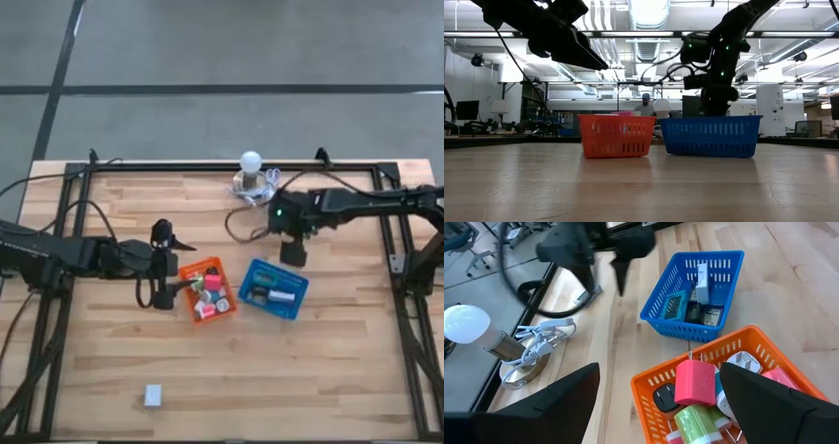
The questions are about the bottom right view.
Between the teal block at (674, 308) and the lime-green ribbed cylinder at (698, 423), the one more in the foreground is the lime-green ribbed cylinder.
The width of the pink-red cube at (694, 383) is 0.037 m.
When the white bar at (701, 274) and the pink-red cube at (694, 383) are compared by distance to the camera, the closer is the pink-red cube.
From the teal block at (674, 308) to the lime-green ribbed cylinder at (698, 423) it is 0.178 m.
